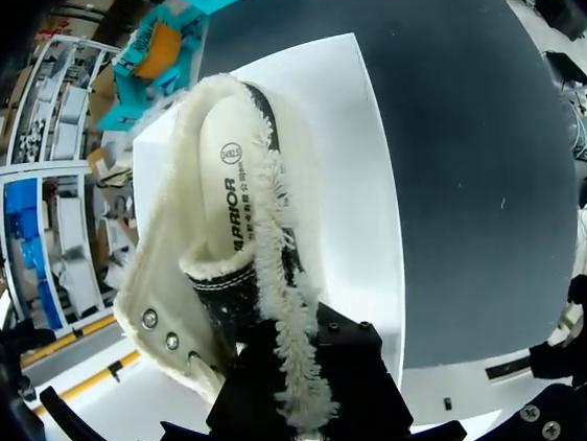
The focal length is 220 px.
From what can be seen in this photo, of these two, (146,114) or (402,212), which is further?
(146,114)

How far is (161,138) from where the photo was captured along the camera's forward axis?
25.0 centimetres

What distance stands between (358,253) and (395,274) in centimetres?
5.7

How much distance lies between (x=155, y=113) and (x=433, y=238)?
1.760m

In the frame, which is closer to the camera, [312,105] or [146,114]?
[312,105]

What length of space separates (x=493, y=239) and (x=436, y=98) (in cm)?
20.5

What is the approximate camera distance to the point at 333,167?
0.274 m

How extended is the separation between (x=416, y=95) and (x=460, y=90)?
71mm

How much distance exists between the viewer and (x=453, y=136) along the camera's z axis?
0.699 feet

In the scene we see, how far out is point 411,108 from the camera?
0.756 feet

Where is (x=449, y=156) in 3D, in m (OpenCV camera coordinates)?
(0.195, -0.083, 0.219)

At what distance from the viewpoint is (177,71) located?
1.198 m

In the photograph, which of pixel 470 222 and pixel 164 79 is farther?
pixel 164 79

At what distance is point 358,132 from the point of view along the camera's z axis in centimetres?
25.9

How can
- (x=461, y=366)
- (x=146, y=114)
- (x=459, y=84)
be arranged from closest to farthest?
(x=459, y=84), (x=461, y=366), (x=146, y=114)

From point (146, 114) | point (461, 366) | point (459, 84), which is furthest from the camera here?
point (146, 114)

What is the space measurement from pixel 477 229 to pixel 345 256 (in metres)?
0.188

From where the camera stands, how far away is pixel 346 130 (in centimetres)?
26.4

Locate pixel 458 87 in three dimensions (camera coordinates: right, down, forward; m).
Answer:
(0.221, -0.187, 0.197)

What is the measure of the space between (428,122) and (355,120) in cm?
9.8

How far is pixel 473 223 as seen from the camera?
215 mm

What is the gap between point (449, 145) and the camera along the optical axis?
0.714 feet

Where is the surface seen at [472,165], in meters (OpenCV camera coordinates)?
(0.228, -0.073, 0.208)
